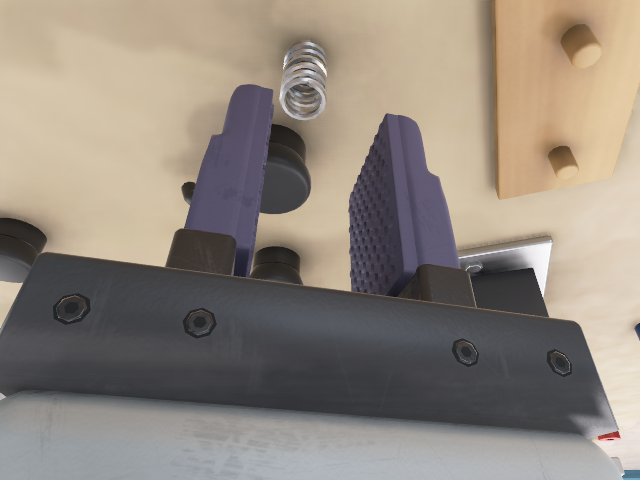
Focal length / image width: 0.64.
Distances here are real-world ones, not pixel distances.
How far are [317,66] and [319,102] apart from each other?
12 mm

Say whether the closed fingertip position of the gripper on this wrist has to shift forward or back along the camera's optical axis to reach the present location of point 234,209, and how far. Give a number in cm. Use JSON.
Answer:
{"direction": "back", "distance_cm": 4.5}

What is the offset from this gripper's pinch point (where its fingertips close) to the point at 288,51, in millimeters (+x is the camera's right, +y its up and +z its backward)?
(-10, 41, -23)

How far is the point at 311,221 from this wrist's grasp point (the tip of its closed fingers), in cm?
11.1

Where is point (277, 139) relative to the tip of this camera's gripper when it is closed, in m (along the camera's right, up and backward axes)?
(-0.017, 0.015, -0.048)

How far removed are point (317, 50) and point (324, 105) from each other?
0.080 ft

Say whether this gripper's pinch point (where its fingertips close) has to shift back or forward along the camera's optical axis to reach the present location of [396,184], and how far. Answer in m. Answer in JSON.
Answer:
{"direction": "back", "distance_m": 0.029}

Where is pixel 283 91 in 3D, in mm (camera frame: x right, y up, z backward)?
(-12, 50, -139)

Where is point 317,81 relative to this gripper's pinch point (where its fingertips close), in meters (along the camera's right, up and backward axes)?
(0.000, 0.025, -0.010)

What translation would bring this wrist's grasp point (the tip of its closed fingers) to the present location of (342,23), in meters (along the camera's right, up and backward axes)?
(0.009, 0.048, -0.018)

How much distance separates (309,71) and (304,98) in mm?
16

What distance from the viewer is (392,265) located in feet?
0.302

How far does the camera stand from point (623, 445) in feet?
15.070

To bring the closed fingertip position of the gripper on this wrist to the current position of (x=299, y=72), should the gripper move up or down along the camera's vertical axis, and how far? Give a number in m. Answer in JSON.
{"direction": "up", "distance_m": 0.029}

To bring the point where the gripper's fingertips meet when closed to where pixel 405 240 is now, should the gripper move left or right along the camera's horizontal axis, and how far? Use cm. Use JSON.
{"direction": "right", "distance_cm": 2.0}

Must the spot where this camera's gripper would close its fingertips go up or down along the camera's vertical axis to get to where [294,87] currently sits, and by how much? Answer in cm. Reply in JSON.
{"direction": "up", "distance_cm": 3.0}

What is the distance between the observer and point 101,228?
247 mm

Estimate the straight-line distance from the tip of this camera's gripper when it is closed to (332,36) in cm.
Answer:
5.1

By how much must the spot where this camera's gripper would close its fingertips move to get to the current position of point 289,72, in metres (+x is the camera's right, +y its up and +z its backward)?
(-0.009, 0.030, -0.015)

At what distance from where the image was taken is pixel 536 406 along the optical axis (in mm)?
67
